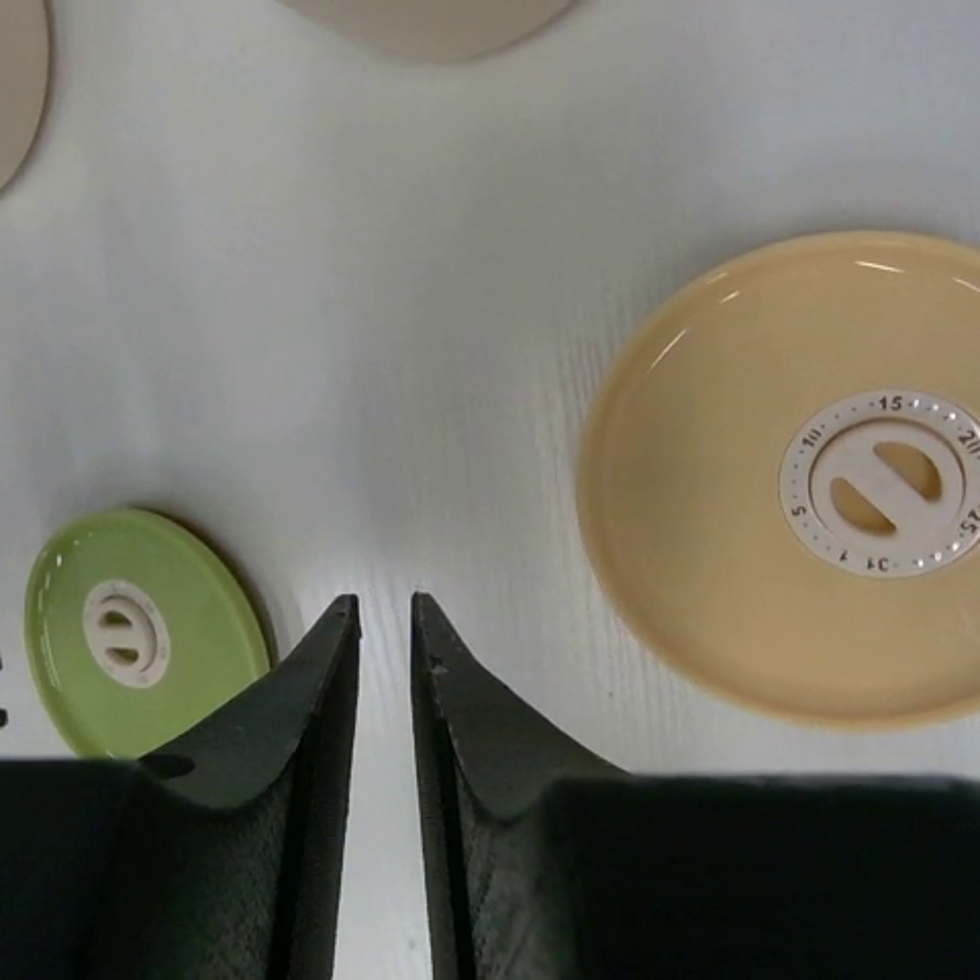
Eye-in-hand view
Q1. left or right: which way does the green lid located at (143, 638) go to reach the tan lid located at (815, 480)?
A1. right

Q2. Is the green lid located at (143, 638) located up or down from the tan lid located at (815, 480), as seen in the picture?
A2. down

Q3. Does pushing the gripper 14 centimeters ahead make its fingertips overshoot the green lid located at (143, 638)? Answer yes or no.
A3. Yes.

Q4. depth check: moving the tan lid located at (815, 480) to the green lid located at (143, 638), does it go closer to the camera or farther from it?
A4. farther

